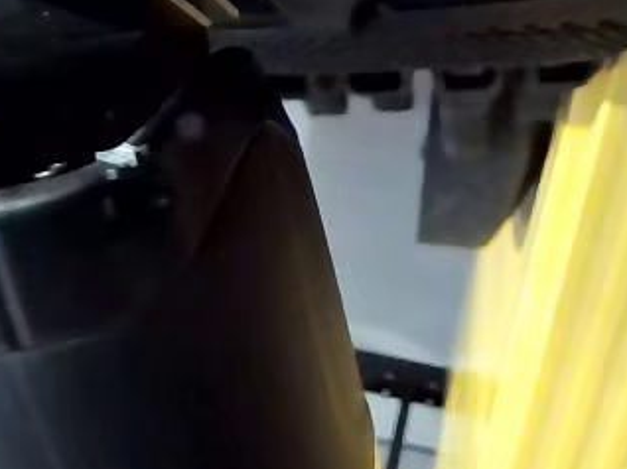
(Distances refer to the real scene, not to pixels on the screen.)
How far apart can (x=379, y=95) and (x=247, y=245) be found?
0.061 metres

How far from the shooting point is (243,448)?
0.068 meters

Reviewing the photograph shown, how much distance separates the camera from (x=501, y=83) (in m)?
0.114

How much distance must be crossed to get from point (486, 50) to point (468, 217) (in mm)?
94

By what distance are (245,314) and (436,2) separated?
4.2 centimetres

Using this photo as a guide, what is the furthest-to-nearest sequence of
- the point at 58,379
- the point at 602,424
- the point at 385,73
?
the point at 602,424 → the point at 385,73 → the point at 58,379

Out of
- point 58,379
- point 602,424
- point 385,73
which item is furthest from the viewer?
point 602,424

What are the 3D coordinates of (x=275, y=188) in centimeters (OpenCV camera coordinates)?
(-0.4, -0.5, 7.0)

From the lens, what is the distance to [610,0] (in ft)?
0.212

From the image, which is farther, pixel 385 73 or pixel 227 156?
pixel 385 73

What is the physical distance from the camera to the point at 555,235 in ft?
0.445

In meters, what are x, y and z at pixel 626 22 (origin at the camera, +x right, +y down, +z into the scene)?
(0.040, -0.027, 0.070)

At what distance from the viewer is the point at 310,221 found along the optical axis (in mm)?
79

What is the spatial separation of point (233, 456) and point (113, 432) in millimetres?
13

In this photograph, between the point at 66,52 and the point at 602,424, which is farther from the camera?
the point at 602,424

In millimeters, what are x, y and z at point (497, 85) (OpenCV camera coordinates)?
(36, -29, 112)

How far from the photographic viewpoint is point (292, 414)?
0.072 meters

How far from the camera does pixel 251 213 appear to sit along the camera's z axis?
0.066 m

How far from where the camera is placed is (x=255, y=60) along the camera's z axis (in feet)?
0.249

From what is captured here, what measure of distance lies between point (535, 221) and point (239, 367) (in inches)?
4.03

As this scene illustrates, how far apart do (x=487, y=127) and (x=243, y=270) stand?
82mm

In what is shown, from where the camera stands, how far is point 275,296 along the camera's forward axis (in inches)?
2.72

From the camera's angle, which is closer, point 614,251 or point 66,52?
point 66,52
